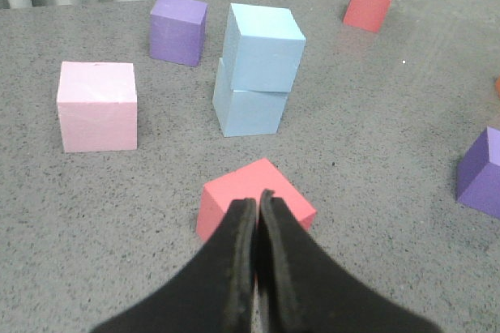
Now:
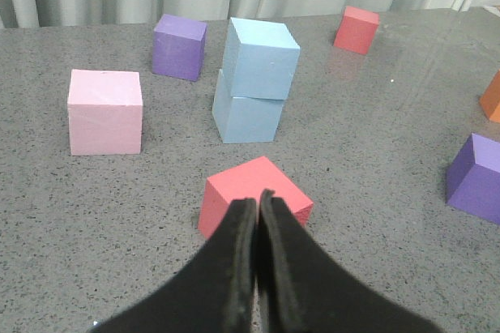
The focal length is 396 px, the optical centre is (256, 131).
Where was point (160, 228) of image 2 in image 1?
[157, 232]
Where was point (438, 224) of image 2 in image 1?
[447, 223]
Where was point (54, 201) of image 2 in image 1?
[47, 203]
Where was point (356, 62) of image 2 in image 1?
[367, 41]
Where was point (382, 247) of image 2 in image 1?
[388, 249]
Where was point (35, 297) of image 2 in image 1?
[27, 309]
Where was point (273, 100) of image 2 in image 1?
[276, 92]
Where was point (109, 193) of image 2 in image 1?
[104, 194]
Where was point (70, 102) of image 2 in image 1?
[59, 100]
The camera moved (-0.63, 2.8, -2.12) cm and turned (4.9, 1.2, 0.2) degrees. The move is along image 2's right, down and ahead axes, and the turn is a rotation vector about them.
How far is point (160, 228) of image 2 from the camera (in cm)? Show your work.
Match in image 1: (157, 232)
Lens distortion: small
Without the rotation = (157, 232) rotated by (-4.9, -1.2, -0.2) degrees = (146, 270)
Shift in y = 270 − 228 = 42 px
Pixels from centre = 270 − 131 = 139 px
Depth = (focal length × move down − pixels from centre × move ahead) ÷ shift = (396 × 2.8 − 139 × (-2.12)) ÷ 42 = (1108.8 − (-294.68)) ÷ 42 = 1403.48 ÷ 42 = 33.4 cm
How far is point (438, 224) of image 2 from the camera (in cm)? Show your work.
Match in image 1: (447, 223)
Lens distortion: small
Without the rotation = (447, 223) rotated by (-4.9, -1.2, -0.2) degrees = (442, 258)
Shift in y = 258 − 224 = 34 px
Pixels from centre = 258 − 131 = 127 px
Depth = (focal length × move down − pixels from centre × move ahead) ÷ shift = (396 × 2.8 − 127 × (-2.12)) ÷ 34 = (1108.8 − (-269.24)) ÷ 34 = 1378.04 ÷ 34 = 40.5 cm
